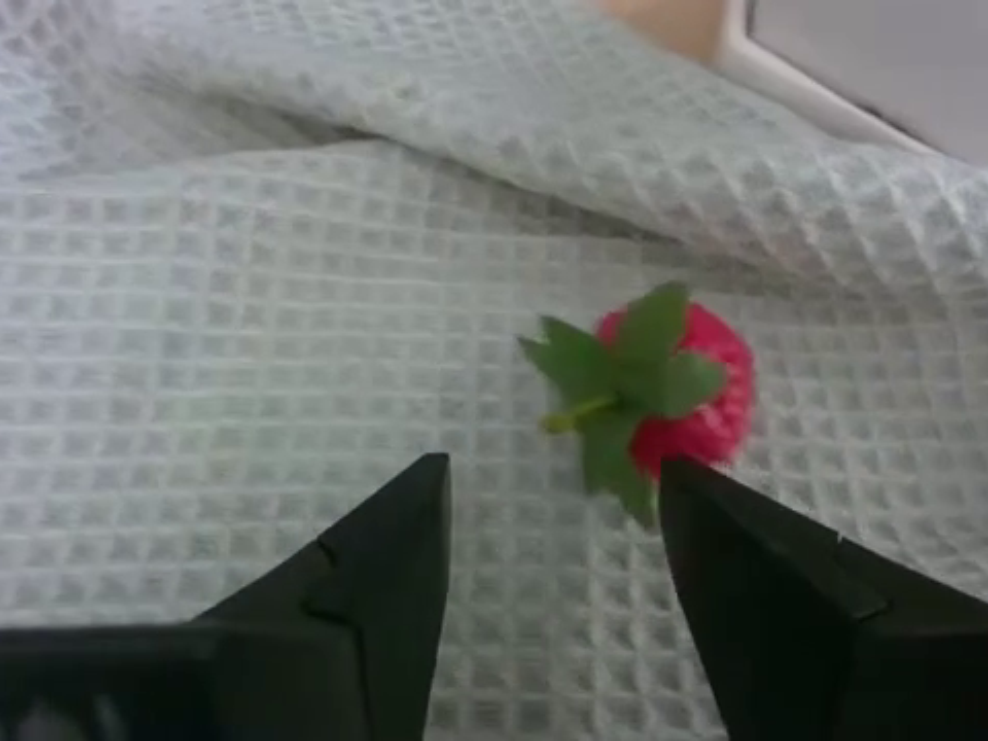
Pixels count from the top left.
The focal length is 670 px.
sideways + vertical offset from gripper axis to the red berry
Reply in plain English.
0.022 meters right and 0.006 meters up, roughly.

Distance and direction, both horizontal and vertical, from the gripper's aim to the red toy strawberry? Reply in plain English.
Just 0.013 meters right and 0.015 meters up.

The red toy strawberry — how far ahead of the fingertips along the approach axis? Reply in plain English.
0.007 meters in the pointing direction.

